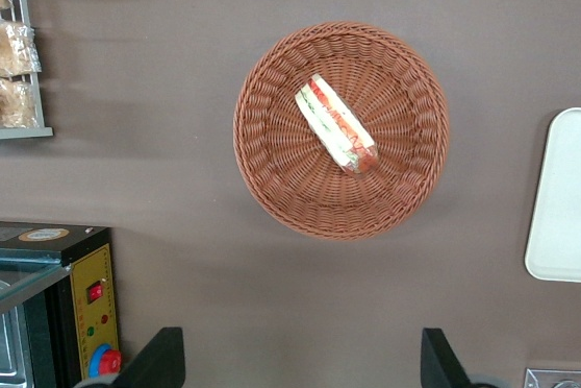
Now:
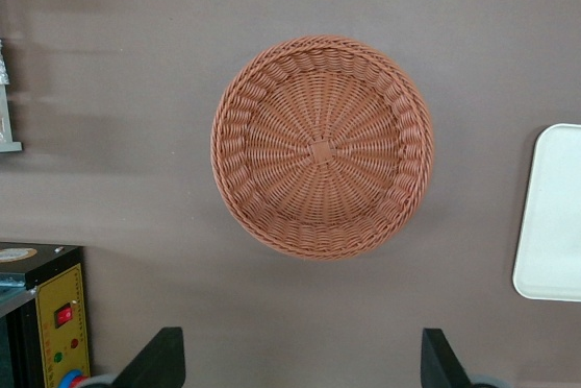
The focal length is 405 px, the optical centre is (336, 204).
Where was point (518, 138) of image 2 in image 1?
[532, 122]
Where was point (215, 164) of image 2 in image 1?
[237, 147]
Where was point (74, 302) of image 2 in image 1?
[103, 280]
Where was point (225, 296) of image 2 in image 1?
[246, 276]
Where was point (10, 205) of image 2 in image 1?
[43, 188]
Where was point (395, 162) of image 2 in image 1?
[411, 145]
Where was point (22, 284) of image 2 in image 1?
[58, 261]
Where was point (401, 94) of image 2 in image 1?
[417, 79]
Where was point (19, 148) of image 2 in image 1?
[50, 133]
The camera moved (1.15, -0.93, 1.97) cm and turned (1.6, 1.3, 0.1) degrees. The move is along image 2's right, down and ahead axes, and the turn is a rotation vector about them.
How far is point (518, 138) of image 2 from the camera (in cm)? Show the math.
Match in image 1: (532, 122)
Lens distortion: small
Corrected for the turn = (532, 122) rotated by (-1.6, -1.3, -0.1) degrees = (520, 134)
Disparity in y = 134 - 138 = -4 px, too small to triangulate
Depth by eye ≈ 58.5 cm
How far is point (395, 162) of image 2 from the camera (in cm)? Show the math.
Match in image 1: (411, 145)
Lens distortion: small
Corrected for the turn = (411, 145) rotated by (-1.6, -1.3, -0.1) degrees = (401, 157)
Disparity in x = 401 - 395 = 6 px, too small to triangulate
Depth by eye ≈ 57.6 cm
